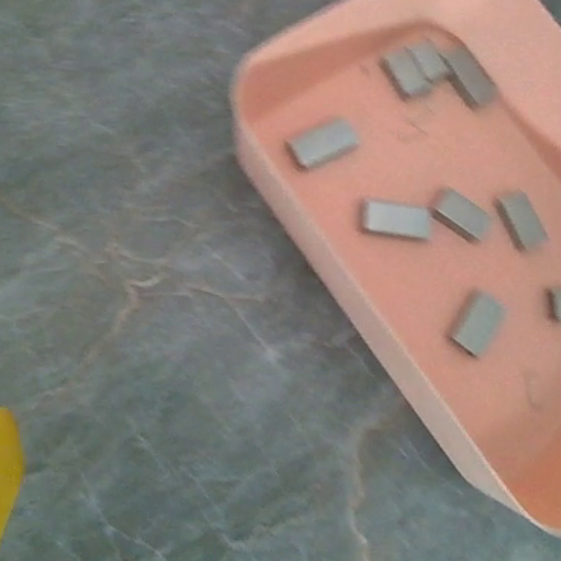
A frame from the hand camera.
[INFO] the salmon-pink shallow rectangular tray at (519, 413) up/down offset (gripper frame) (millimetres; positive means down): 93
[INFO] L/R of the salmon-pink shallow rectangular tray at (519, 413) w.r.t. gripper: right
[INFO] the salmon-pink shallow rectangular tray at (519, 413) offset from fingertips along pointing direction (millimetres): 102
